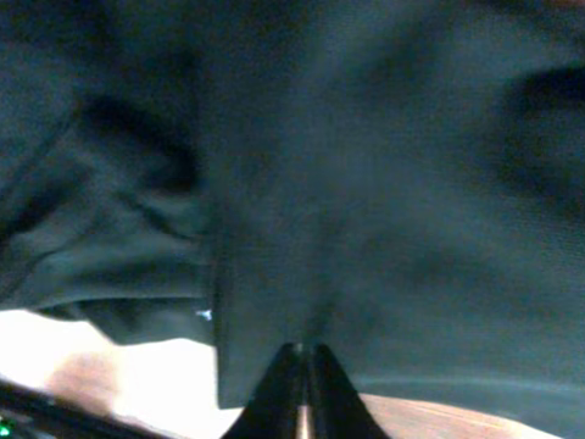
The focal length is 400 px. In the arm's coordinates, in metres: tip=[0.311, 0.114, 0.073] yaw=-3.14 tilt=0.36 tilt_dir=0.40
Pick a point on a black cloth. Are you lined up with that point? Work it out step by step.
Black cloth: pixel (386, 174)
Spot straight below the gripper: (367, 211)
Offset right in the picture ~ 0.005 m
Offset up in the picture ~ 0.016 m
Picture right, in the arm's axes = (cos(yaw), sin(yaw)) = (cos(-3.14), sin(-3.14)) = (-1.000, -0.002)
Picture up, in the arm's axes = (-sin(yaw), cos(yaw)) = (0.002, -1.000)
Move = offset right * picture right + offset up * picture up = 0.005 * (-1.000, -0.002) + 0.016 * (0.002, -1.000) = (-0.005, -0.016) m
Target = tip + move = (0.311, 0.114) + (-0.005, -0.016) = (0.306, 0.098) m
Distance to move = sqrt((-0.005)**2 + (-0.016)**2) = 0.017 m
Lined up (within 0.02 m)? 0.017 < 0.02, so yes
